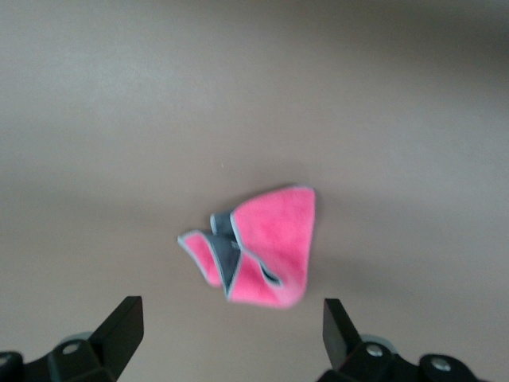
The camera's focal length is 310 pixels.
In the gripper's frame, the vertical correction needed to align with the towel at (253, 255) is 1.4 inches down.
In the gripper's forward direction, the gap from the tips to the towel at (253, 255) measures 7.5 inches.
